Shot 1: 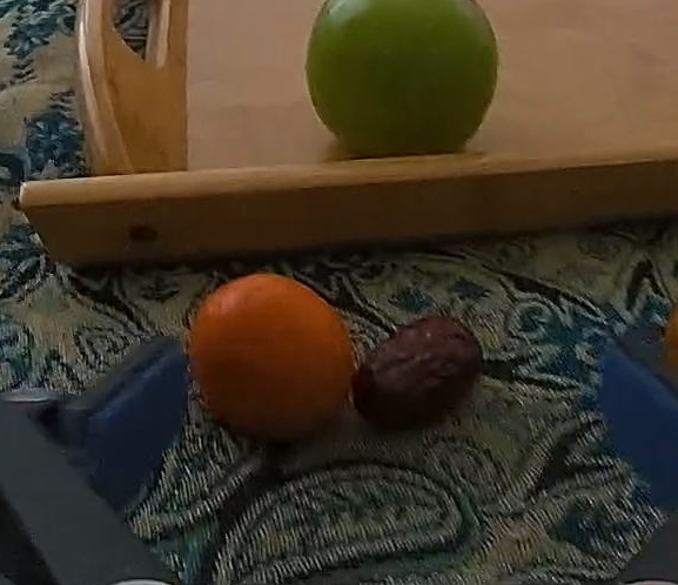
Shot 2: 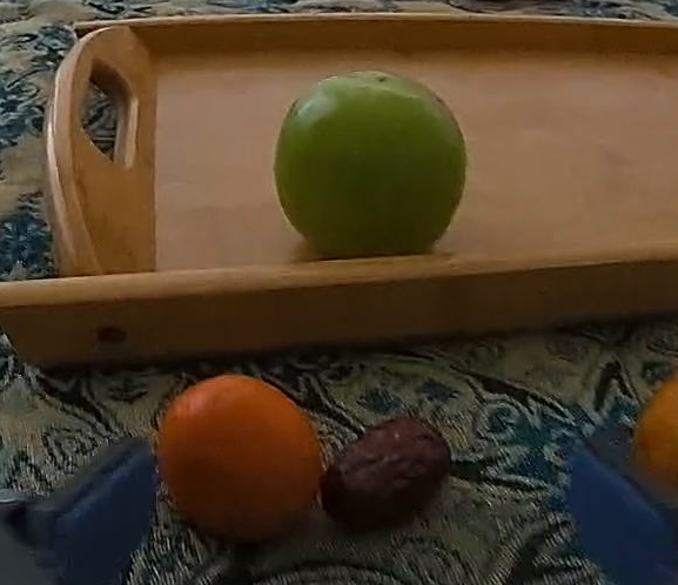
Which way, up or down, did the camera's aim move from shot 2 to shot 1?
down
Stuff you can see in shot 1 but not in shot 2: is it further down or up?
down
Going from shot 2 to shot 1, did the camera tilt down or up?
down
